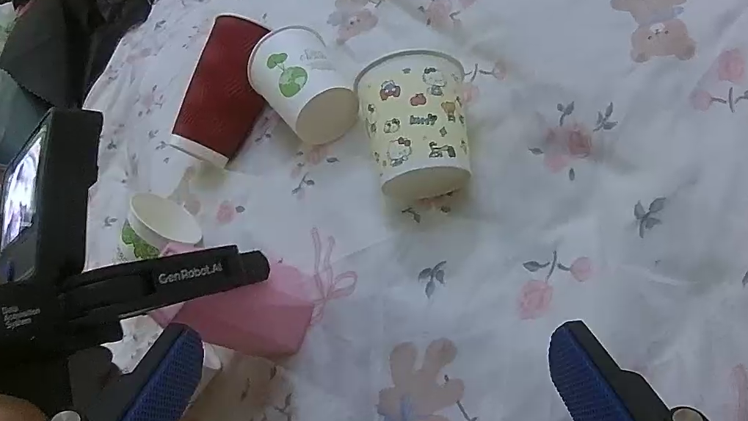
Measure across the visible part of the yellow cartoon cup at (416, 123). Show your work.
True span ~ 5.5 cm
Edges: (368, 133), (464, 114)
Apparent span = sqrt((464 - 368)**2 + (133 - 114)**2) = 98 px
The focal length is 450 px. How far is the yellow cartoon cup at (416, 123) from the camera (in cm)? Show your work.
Distance = focal length * true span / apparent span = 450 * 5.5 / 98 = 25.3 cm
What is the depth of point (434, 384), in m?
0.228
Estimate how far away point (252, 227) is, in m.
0.356
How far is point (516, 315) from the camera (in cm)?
22.3
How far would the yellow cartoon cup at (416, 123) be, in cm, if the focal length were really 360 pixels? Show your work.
Distance = focal length * true span / apparent span = 360 * 5.5 / 98 = 20.2 cm
